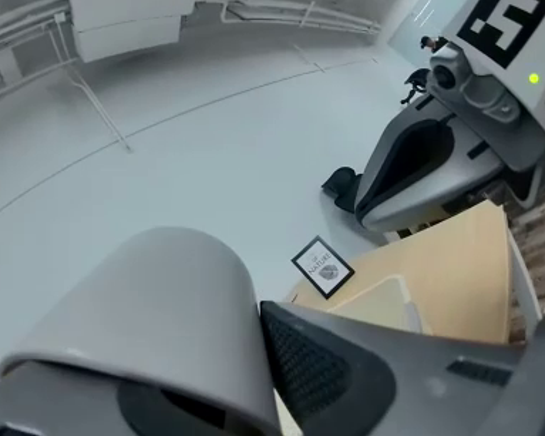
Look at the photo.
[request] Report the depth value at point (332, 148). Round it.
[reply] The depth is 1.74 metres.
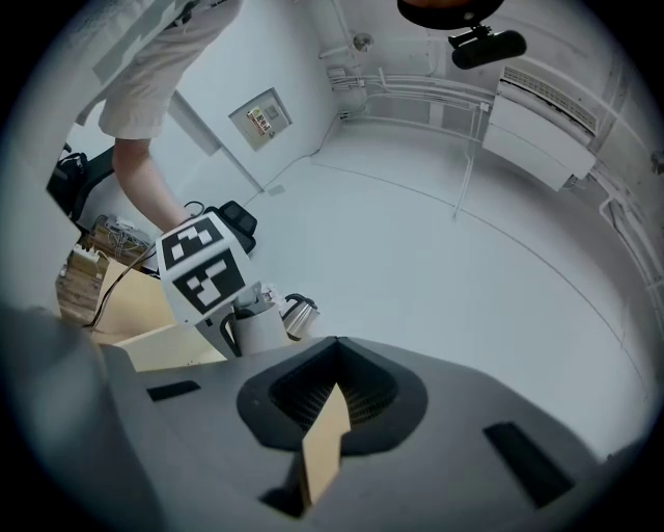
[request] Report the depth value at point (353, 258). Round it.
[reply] The depth is 1.06 metres.
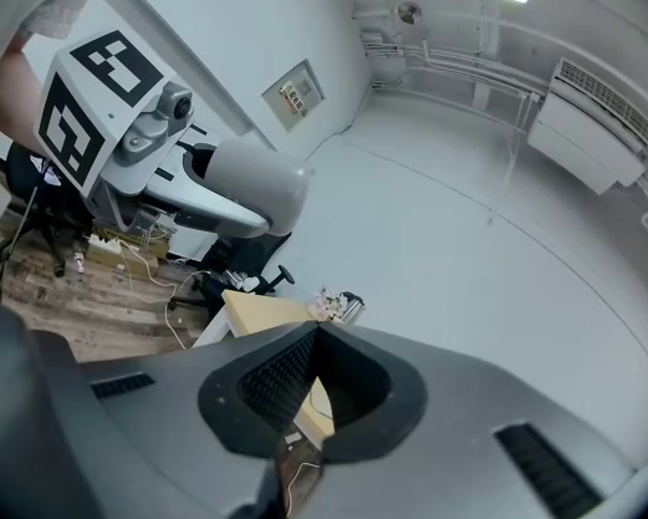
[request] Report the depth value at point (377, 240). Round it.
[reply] The depth is 1.41 metres.
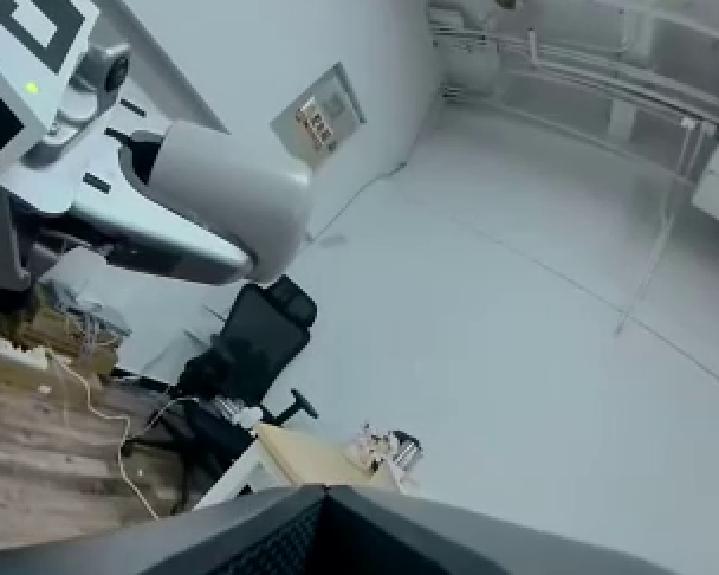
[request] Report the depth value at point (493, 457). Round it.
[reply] The depth is 1.47 metres.
